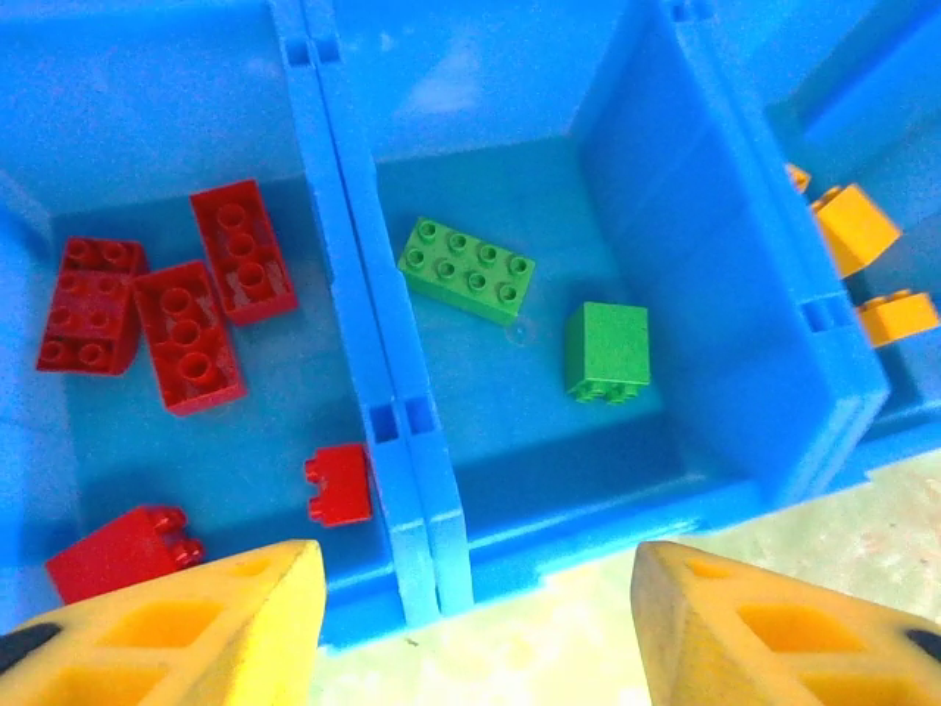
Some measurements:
1. To line the small green brick at (449, 265) up horizontally with the short green lego at (606, 334) in the image, which way should it not slide, right or left?
left
2. If the photo were rotated 90 degrees counterclockwise, would the small green brick at (449, 265) appear above or below the short green lego at (606, 334)?
below
